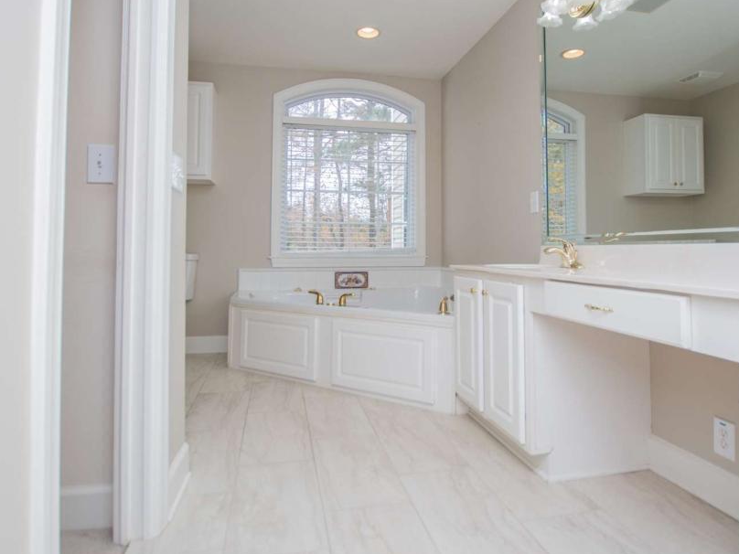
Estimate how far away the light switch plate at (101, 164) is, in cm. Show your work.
Edges: (101, 144), (101, 184)
True size ~ 12.7 cm
Size in the image = 184 - 144 = 40 px
Focal length ~ 460 px
Depth = focal length * true size / size in the image = 460 * 12.7 / 40 = 146.1 cm
